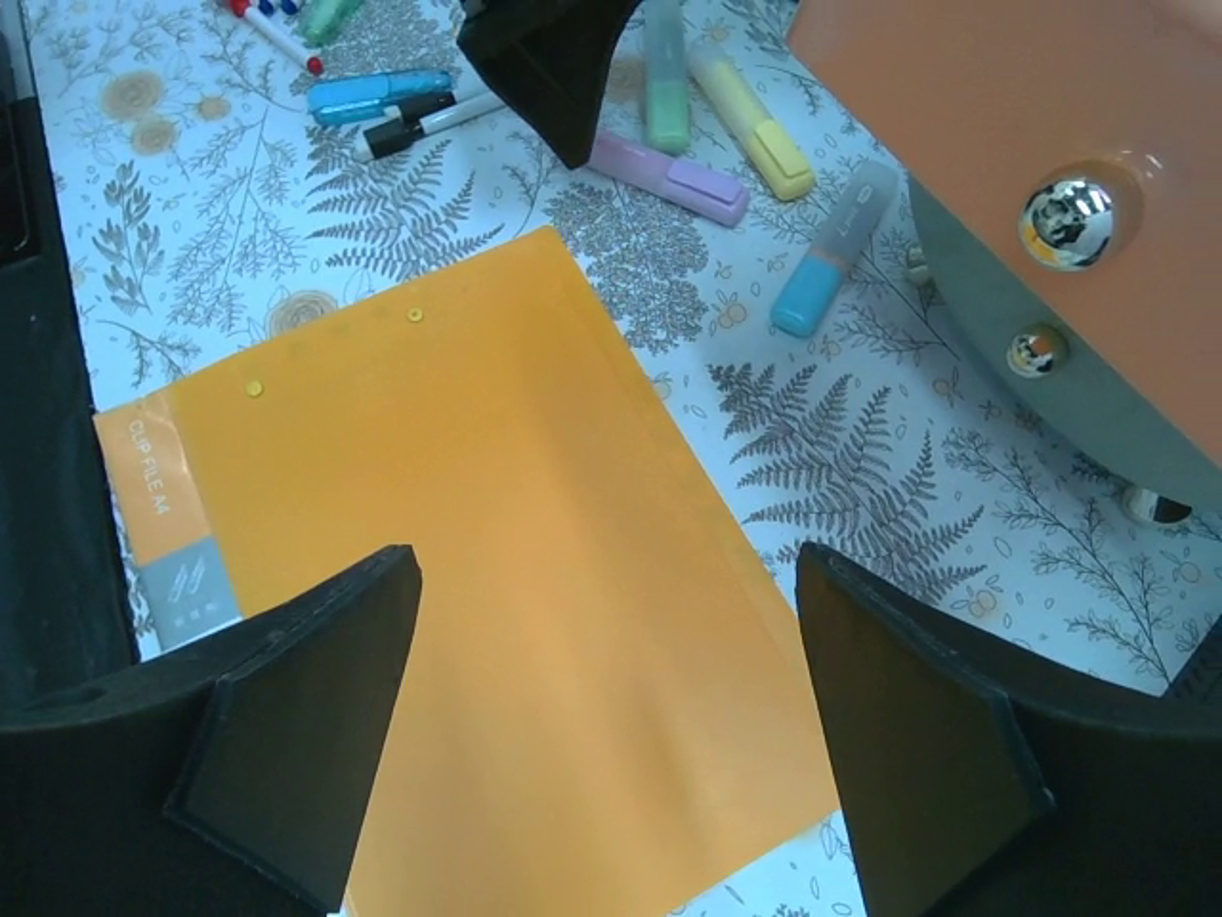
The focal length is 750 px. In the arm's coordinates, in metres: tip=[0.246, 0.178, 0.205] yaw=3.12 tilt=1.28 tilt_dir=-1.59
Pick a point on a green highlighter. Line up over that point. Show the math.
Green highlighter: at (669, 123)
Spot straight below the gripper: (618, 684)
Error right in the image: about 0.030 m
Error up in the image: about 0.299 m
Image right, in the arm's axes = (cos(yaw), sin(yaw)) = (cos(3.12), sin(3.12)) = (-1.000, 0.022)
Image up, in the arm's axes = (-sin(yaw), cos(yaw)) = (-0.022, -1.000)
Move = error right * image right + error up * image up = 0.030 * (-1.000, 0.022) + 0.299 * (-0.022, -1.000) = (-0.037, -0.298) m
Goal = tip + move = (0.246, 0.178) + (-0.037, -0.298) = (0.209, -0.120) m
Distance to move = sqrt((-0.037)^2 + (-0.298)^2) = 0.300 m
Already lined up (within 0.02 m)? 0.300 >= 0.02, so no
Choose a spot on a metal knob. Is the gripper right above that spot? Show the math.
Metal knob: at (1037, 352)
Spot straight below the gripper: (618, 684)
Error right in the image: about 0.172 m
Error up in the image: about 0.122 m
Image right, in the arm's axes = (cos(yaw), sin(yaw)) = (cos(3.12), sin(3.12)) = (-1.000, 0.022)
Image up, in the arm's axes = (-sin(yaw), cos(yaw)) = (-0.022, -1.000)
Move = error right * image right + error up * image up = 0.172 * (-1.000, 0.022) + 0.122 * (-0.022, -1.000) = (-0.175, -0.118) m
Goal = tip + move = (0.246, 0.178) + (-0.175, -0.118) = (0.071, 0.060) m
Distance to move = sqrt((-0.175)^2 + (-0.118)^2) = 0.211 m
Lined up (within 0.02 m)? 0.211 >= 0.02, so no
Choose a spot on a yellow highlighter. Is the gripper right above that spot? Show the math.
Yellow highlighter: at (770, 148)
Spot straight below the gripper: (618, 684)
Error right in the image: about 0.084 m
Error up in the image: about 0.279 m
Image right, in the arm's axes = (cos(yaw), sin(yaw)) = (cos(3.12), sin(3.12)) = (-1.000, 0.022)
Image up, in the arm's axes = (-sin(yaw), cos(yaw)) = (-0.022, -1.000)
Move = error right * image right + error up * image up = 0.084 * (-1.000, 0.022) + 0.279 * (-0.022, -1.000) = (-0.090, -0.277) m
Goal = tip + move = (0.246, 0.178) + (-0.090, -0.277) = (0.156, -0.099) m
Distance to move = sqrt((-0.090)^2 + (-0.277)^2) = 0.291 m
Lined up (within 0.02 m)? 0.291 >= 0.02, so no
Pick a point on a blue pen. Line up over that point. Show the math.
Blue pen: at (808, 295)
Spot straight below the gripper: (618, 684)
Error right in the image: about 0.095 m
Error up in the image: about 0.184 m
Image right, in the arm's axes = (cos(yaw), sin(yaw)) = (cos(3.12), sin(3.12)) = (-1.000, 0.022)
Image up, in the arm's axes = (-sin(yaw), cos(yaw)) = (-0.022, -1.000)
Move = error right * image right + error up * image up = 0.095 * (-1.000, 0.022) + 0.184 * (-0.022, -1.000) = (-0.099, -0.182) m
Goal = tip + move = (0.246, 0.178) + (-0.099, -0.182) = (0.147, -0.004) m
Distance to move = sqrt((-0.099)^2 + (-0.182)^2) = 0.207 m
Already lined up (within 0.02 m)? 0.207 >= 0.02, so no
